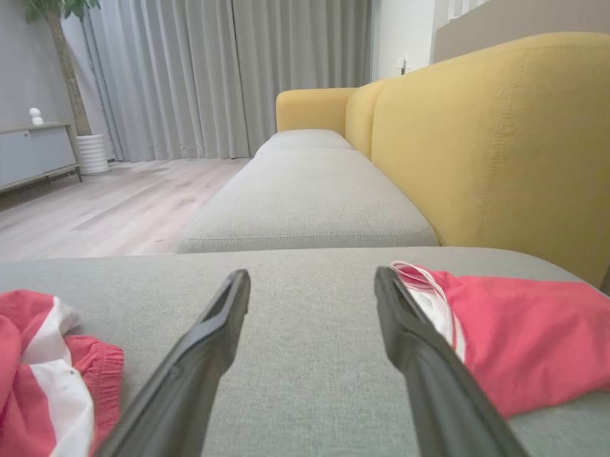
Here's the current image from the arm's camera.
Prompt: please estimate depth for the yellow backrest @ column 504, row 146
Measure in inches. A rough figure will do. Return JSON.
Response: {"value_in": 21}

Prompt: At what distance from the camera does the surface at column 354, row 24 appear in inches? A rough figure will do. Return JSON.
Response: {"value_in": 130}

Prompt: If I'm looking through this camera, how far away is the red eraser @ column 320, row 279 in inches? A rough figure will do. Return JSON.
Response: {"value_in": null}

